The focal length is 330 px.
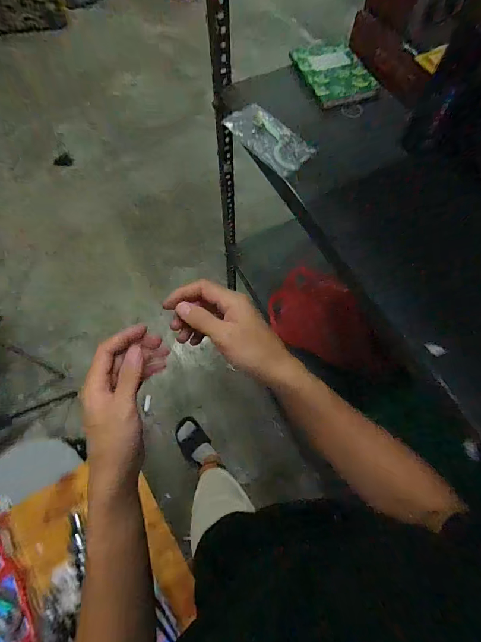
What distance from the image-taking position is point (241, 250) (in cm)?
95.4

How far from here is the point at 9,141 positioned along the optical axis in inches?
75.30

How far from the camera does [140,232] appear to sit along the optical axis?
174.4 cm

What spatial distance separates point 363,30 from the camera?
0.559 m

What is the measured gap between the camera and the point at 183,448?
1.291 meters

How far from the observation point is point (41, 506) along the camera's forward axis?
2.801 feet

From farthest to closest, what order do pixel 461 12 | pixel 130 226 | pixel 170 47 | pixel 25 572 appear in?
pixel 170 47 > pixel 130 226 > pixel 25 572 > pixel 461 12

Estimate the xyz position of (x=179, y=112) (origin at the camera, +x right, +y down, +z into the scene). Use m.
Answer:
(-0.446, -1.524, 2.444)

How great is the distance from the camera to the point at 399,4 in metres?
0.503

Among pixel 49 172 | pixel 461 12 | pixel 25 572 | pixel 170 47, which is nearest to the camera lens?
pixel 461 12

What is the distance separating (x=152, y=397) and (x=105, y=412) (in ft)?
3.871

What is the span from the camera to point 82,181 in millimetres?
1993

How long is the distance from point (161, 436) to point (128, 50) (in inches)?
97.08

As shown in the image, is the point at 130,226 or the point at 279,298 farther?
the point at 130,226

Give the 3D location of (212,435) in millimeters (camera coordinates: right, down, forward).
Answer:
(-119, 482, 1407)

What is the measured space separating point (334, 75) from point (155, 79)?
2.281 m

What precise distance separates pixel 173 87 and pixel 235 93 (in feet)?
7.286

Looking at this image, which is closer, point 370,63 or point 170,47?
point 370,63

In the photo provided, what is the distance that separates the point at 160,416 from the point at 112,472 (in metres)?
1.184

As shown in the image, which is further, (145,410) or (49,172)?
(49,172)

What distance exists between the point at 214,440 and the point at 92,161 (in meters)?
1.834

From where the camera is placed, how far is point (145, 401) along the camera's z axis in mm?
1425

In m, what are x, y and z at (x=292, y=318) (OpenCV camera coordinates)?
(0.128, -0.005, 0.823)
